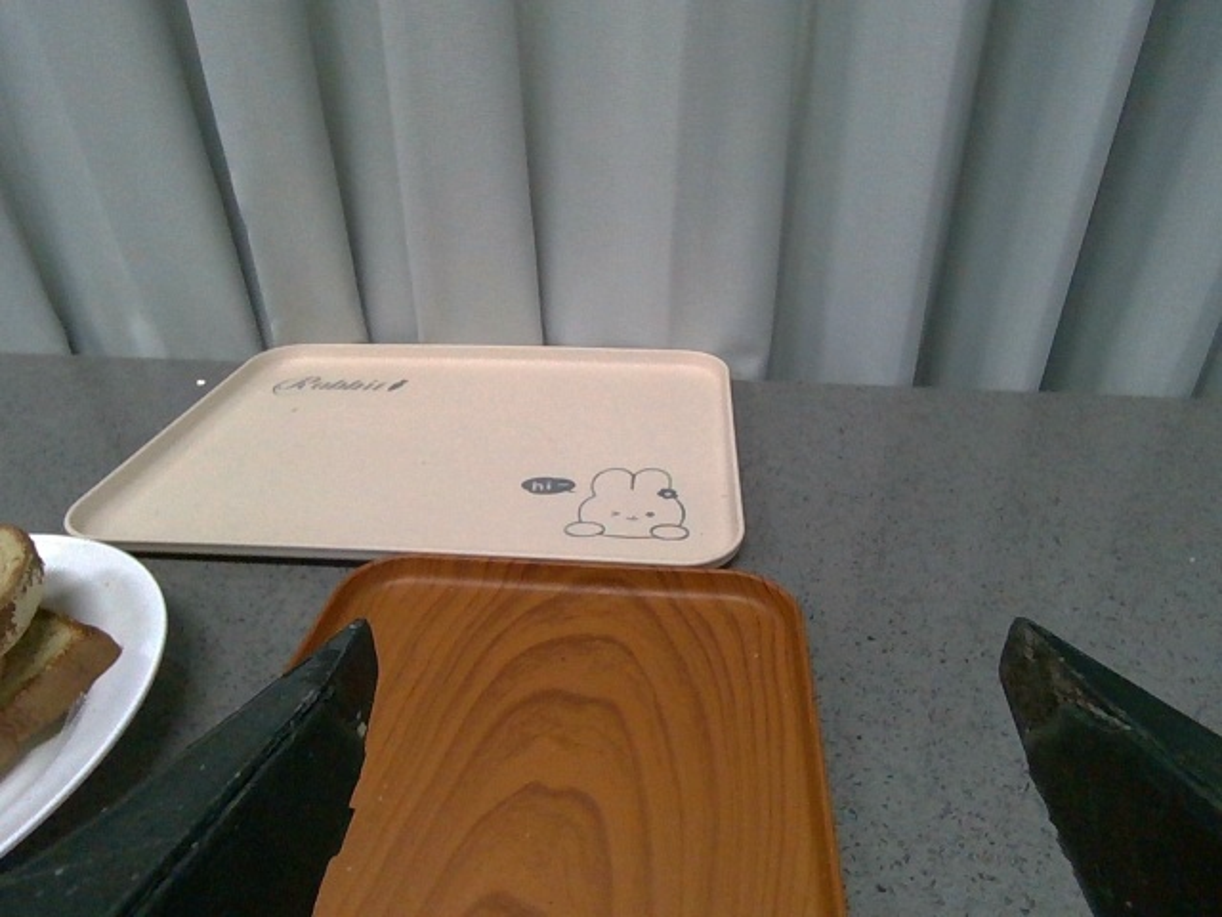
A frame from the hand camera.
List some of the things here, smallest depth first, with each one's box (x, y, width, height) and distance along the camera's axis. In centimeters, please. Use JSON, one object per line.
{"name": "bread slice", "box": [0, 608, 120, 164], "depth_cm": 29.7}
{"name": "bread slice", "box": [0, 523, 44, 136], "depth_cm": 30.0}
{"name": "brown wooden tray", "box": [298, 558, 546, 359], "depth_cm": 31.0}
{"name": "white plate", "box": [0, 535, 166, 321], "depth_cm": 35.0}
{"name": "beige rabbit tray", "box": [65, 346, 678, 219], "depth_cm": 51.3}
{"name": "gray curtain", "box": [0, 0, 1222, 395], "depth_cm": 55.3}

